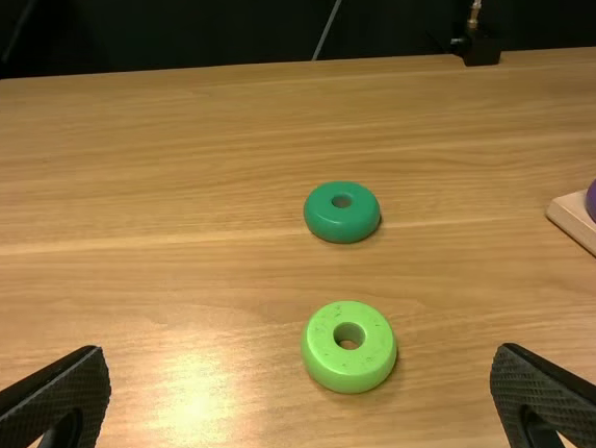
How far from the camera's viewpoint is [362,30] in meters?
0.61

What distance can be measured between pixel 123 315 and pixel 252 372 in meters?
0.10

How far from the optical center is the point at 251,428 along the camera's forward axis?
0.20 meters

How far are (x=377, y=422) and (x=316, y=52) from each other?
54.8 centimetres

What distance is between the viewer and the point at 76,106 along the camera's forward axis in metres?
0.49

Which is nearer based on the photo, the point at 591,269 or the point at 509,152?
the point at 591,269

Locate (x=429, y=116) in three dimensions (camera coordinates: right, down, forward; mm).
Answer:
(144, -118, 447)

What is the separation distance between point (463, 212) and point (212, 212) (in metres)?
0.20

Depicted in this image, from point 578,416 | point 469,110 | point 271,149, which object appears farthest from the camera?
point 469,110

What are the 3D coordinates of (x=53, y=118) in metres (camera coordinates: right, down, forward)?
(-0.288, -0.125, 0.475)

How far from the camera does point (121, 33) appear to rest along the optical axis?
0.60 meters

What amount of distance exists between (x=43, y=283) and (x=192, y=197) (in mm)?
130

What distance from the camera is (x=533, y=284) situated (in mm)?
267

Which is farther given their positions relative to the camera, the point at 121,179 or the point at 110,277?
the point at 121,179

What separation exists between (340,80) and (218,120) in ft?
0.57

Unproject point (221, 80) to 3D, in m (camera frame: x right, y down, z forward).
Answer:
(-0.102, -0.189, 0.538)

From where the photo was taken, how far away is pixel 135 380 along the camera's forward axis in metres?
0.23

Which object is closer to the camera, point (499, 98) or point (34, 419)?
point (34, 419)

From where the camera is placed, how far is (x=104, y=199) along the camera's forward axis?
353 mm

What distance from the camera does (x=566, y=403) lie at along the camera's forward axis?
2.51 inches

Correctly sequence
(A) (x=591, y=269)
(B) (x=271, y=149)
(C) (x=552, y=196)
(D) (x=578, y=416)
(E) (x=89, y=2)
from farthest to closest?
(E) (x=89, y=2) → (B) (x=271, y=149) → (C) (x=552, y=196) → (A) (x=591, y=269) → (D) (x=578, y=416)

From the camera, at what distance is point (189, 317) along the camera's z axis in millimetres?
257

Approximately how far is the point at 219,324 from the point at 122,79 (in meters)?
0.44
